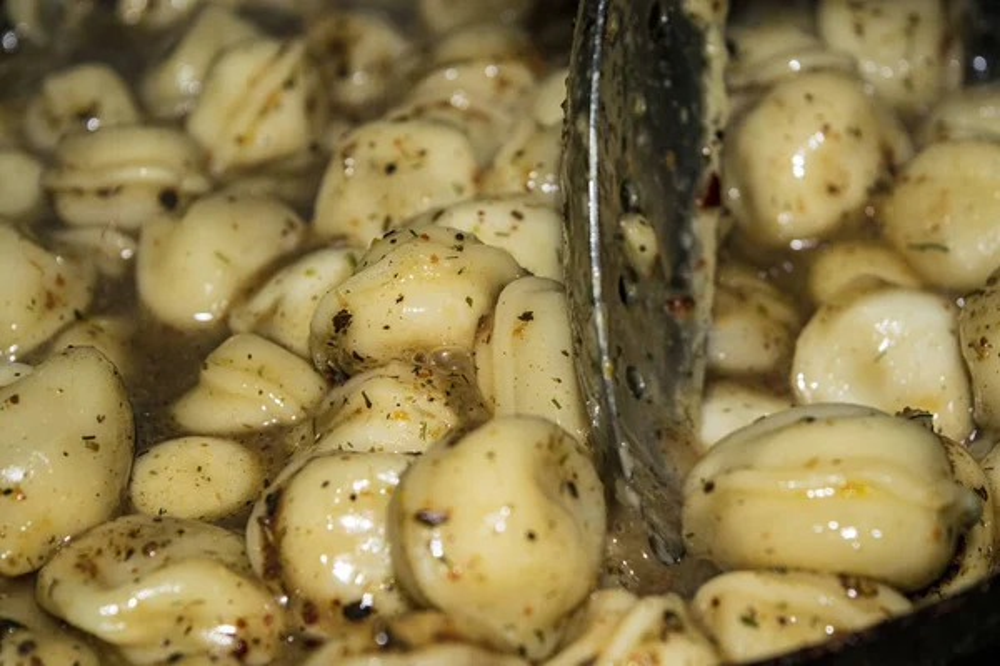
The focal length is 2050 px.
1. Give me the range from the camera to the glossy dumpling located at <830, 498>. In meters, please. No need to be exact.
0.24 meters
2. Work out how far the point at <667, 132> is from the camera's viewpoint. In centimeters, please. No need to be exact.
23 centimeters
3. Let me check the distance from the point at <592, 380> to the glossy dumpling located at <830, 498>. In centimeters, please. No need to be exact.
3 centimeters
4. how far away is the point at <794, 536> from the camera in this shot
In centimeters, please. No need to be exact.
24 centimeters
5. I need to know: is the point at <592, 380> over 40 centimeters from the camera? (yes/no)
no
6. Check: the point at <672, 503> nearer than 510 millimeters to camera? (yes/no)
yes
